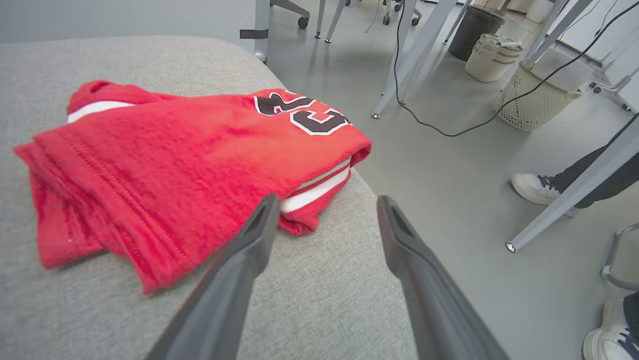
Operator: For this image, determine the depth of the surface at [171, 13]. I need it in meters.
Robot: Somewhere near 0.471 m.
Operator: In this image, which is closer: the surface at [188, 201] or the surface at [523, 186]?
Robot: Pretty sure it's the surface at [188, 201].
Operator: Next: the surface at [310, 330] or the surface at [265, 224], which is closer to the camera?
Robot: The surface at [265, 224], it seems.
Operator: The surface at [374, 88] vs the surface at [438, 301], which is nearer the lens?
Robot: The surface at [438, 301].
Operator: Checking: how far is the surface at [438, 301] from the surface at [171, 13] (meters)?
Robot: 0.631 m or so.
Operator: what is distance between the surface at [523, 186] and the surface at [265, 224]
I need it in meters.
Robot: ~1.344 m
